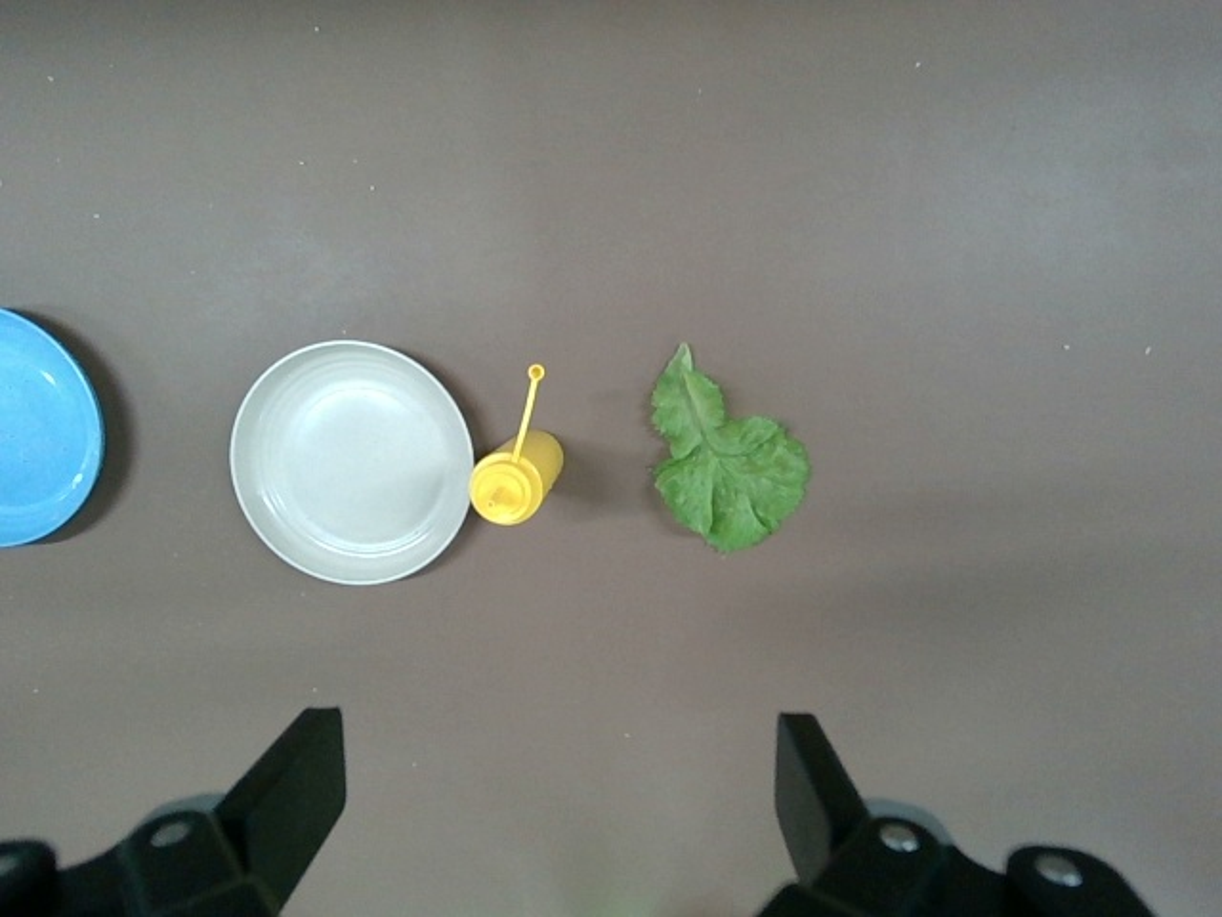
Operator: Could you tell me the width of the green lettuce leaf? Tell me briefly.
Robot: About 97 millimetres across.
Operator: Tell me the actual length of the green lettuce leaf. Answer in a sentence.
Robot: I'd say 144 millimetres.
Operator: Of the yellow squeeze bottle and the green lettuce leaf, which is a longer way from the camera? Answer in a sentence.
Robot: The green lettuce leaf is farther.
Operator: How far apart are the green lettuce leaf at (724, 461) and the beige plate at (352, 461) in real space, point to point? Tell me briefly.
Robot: Roughly 306 millimetres in a straight line.
